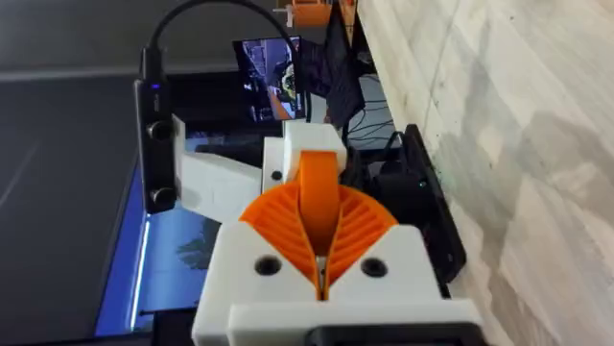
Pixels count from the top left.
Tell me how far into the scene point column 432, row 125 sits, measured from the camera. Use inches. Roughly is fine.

17 in

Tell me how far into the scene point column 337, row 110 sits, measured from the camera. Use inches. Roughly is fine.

47 in

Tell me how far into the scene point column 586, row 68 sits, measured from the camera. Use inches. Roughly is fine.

8 in

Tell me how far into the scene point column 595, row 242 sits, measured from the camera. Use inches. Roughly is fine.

8 in

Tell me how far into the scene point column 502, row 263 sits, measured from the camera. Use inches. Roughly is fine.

12 in

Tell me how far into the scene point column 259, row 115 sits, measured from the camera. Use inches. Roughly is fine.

84 in

